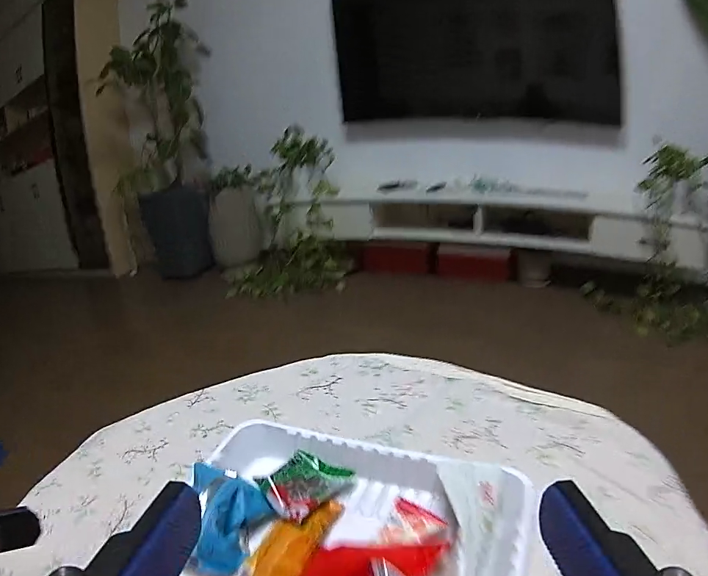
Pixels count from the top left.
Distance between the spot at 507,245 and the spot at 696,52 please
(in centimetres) 120.9
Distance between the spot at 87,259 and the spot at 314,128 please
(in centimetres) 181.3
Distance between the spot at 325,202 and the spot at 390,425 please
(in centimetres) 158.6
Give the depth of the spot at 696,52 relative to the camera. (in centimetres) 122.0
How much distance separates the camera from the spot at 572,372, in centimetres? 120.2
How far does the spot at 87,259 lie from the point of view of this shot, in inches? 105.4
